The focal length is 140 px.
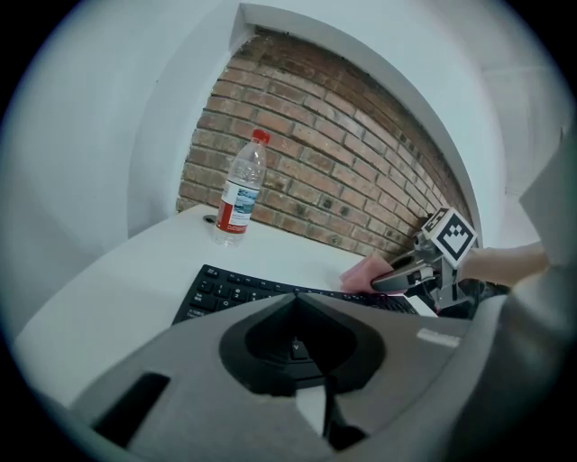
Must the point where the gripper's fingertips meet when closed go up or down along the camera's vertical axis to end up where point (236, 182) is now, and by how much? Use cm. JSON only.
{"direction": "up", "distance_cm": 13.2}

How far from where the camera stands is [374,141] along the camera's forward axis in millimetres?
420

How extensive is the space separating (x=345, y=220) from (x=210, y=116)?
60.0 cm

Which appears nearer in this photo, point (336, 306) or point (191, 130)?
point (336, 306)

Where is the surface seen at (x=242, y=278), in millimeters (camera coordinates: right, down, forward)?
(-64, 64, 163)

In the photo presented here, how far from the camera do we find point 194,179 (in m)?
0.375

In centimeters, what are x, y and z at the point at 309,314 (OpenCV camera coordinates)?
(1.2, 6.0, 8.6)

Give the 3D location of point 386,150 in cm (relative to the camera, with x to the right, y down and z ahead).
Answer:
(37.9, -31.8, 43.7)

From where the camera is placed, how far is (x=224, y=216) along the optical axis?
22.9cm

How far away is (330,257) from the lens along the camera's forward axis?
0.417m

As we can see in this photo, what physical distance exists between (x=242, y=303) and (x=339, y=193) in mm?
459

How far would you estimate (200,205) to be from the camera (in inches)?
15.46

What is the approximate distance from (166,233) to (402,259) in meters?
0.462

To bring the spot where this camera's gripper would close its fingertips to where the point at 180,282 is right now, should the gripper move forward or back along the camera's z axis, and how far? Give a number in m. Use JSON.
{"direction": "forward", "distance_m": 0.027}

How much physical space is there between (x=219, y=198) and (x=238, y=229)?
238 millimetres

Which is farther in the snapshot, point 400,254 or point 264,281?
point 400,254

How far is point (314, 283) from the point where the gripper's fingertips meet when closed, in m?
0.160

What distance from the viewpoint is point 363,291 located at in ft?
0.753

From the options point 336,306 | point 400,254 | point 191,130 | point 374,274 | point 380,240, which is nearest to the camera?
point 336,306

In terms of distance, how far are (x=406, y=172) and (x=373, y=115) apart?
0.291 meters

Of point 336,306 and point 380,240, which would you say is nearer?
point 336,306

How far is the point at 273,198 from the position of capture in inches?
17.38

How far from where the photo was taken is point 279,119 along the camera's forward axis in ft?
1.174

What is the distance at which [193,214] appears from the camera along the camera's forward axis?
319 mm

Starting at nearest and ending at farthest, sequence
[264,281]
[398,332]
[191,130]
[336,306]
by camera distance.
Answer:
[398,332], [336,306], [264,281], [191,130]

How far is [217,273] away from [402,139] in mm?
773

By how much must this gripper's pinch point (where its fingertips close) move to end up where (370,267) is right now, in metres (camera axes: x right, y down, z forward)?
(0.134, 0.017, 0.113)
